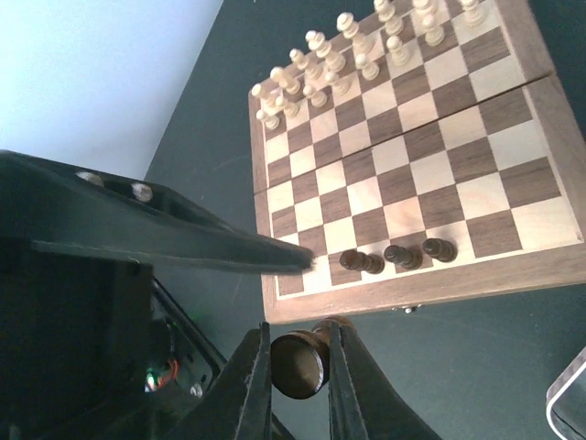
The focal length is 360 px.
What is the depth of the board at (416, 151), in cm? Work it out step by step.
Actual size ≈ 28.7 cm
Endpoints: (257, 172), (578, 131)
Apparent size = √((578 − 257)² + (172 − 131)²) = 324 px
Distance from the camera = focal length × actual size / apparent size = 360 × 28.7 / 324 = 31.9 cm
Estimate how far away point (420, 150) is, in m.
0.300
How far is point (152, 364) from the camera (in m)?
0.448
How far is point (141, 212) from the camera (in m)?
0.083
